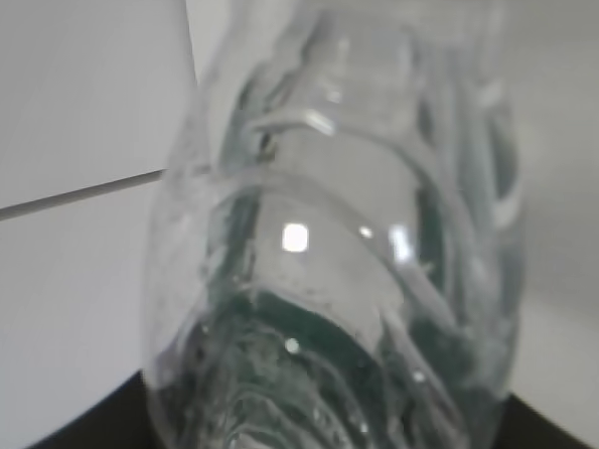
Input: pixel (109,50) or pixel (82,348) nearer to camera
Tell me briefly.
Output: Between pixel (82,348) and pixel (109,50), the nearer to the camera turns out to be pixel (109,50).
Input: Quick one: depth of pixel (572,351)? Tell me briefly.
Output: Pixel (572,351) sits 8.8 inches from the camera.
Input: i need the depth for pixel (147,186)
Tell me briefly.
Output: The range from the camera to pixel (147,186) is 15.5 inches.
Input: Tell me the distance from the viewpoint to pixel (593,351). Tell me briefly.
Output: In this image, the depth of pixel (593,351) is roughly 8.5 inches.
Input: Estimate how far from the lens pixel (583,285) is. Tell me briefly.
Output: Pixel (583,285) appears at a camera distance of 8.2 inches.
Input: Estimate depth: pixel (596,289). Tell me briefly.
Output: Pixel (596,289) has a depth from the camera of 8.1 inches.
Input: If you measured straight from pixel (583,285) to pixel (82,348) with a ruler, what would you get? Tell me briefly.
Output: The estimated distance from pixel (82,348) to pixel (583,285) is 14.1 inches.
